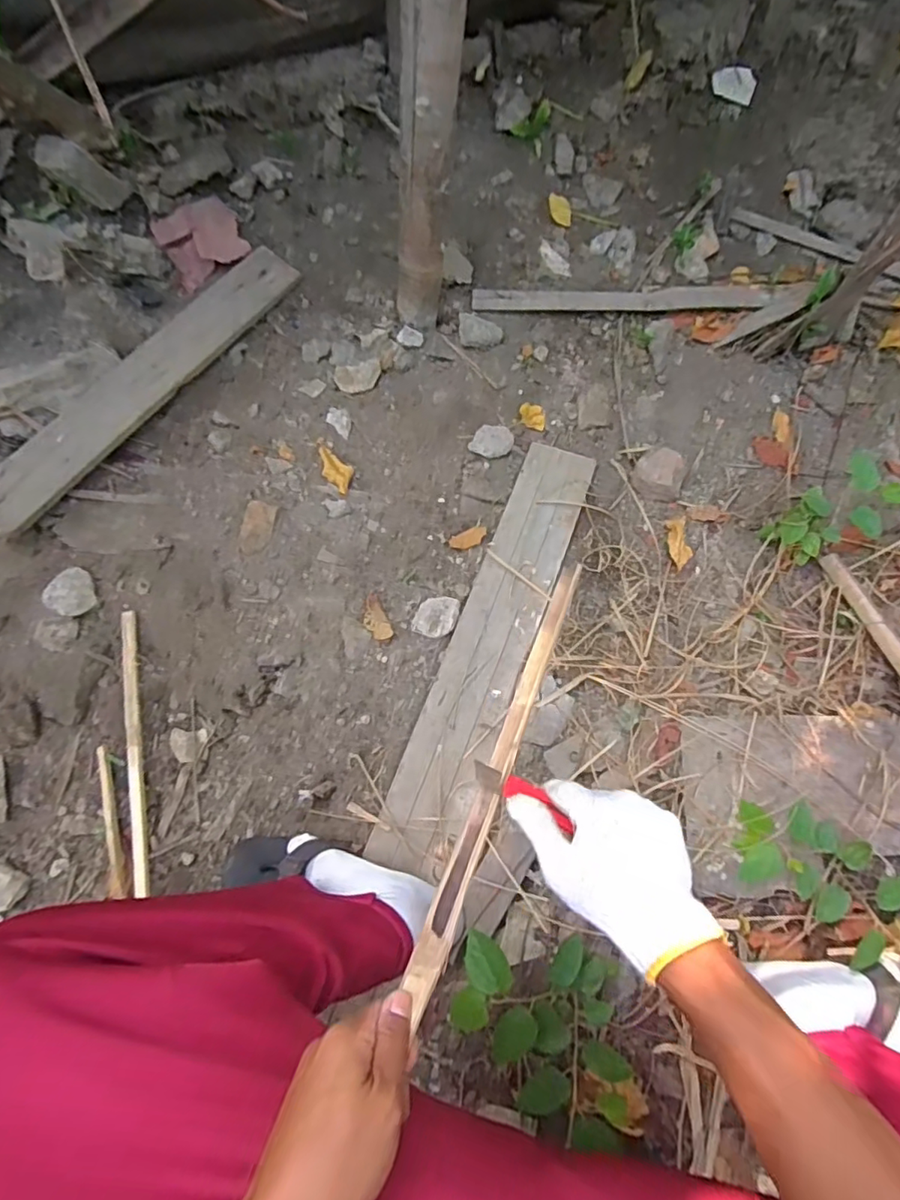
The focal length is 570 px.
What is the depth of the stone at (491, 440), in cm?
90.5
